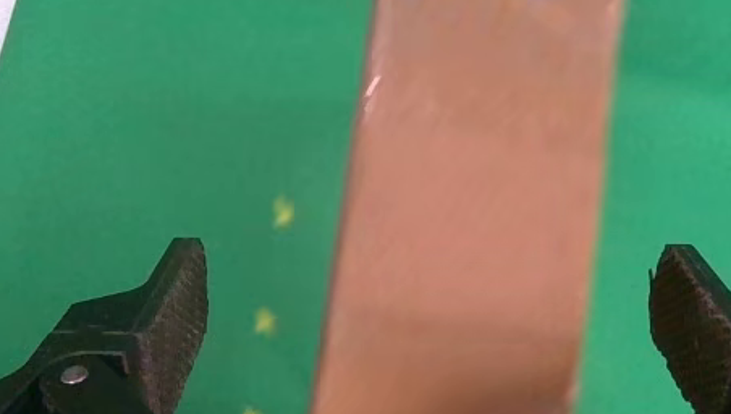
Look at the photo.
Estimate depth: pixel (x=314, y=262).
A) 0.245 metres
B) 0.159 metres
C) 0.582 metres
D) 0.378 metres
D)
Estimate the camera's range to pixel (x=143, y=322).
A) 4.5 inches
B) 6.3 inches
A)
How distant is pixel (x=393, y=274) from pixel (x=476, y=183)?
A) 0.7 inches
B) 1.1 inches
B)
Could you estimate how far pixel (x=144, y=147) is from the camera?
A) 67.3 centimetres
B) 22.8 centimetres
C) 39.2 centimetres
C)
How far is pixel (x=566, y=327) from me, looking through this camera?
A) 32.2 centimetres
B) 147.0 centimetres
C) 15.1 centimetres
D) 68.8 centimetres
C)
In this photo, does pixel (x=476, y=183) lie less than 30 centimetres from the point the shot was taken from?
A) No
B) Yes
B)
